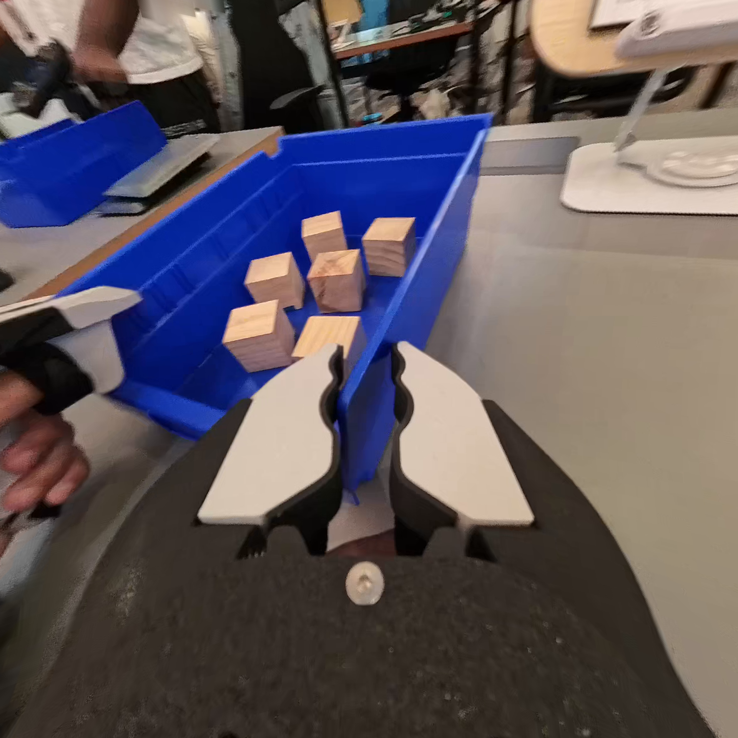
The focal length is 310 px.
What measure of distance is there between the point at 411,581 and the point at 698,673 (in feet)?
0.517

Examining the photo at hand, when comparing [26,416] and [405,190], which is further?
[405,190]

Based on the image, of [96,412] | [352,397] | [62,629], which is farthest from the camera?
[96,412]

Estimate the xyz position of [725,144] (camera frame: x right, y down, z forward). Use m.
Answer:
(0.383, -0.241, 0.333)

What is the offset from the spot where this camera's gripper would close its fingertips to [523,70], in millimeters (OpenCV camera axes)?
(1432, -2761, 2727)

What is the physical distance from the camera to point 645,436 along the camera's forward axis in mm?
172

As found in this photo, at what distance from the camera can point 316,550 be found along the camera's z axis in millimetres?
166

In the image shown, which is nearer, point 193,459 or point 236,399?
point 193,459

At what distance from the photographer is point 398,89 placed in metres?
2.297

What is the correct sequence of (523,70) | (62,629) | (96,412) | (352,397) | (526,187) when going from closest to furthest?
(352,397)
(62,629)
(96,412)
(526,187)
(523,70)

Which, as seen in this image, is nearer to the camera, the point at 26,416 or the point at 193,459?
the point at 193,459

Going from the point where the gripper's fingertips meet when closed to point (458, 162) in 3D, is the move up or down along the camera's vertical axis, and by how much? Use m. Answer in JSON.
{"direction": "up", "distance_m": 0.171}

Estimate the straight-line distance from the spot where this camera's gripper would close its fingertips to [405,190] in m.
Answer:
0.237

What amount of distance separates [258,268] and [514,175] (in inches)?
13.50

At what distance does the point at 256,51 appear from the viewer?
3.939ft

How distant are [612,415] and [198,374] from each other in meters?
0.306

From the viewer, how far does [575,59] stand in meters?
0.231

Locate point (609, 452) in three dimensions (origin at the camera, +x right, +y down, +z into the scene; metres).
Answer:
(0.132, 0.046, 0.170)

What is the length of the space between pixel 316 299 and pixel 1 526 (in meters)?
0.240

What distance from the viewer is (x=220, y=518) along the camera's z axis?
6.2 centimetres

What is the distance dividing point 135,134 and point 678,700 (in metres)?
0.873

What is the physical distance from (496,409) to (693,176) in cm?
39.7

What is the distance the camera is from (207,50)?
1429 millimetres

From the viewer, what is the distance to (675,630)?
0.409 feet

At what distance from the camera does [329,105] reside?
3.911ft

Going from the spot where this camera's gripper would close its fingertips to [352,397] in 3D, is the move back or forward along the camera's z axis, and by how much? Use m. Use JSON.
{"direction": "back", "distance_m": 0.034}

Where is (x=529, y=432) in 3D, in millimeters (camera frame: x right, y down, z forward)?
(96, 38, 186)
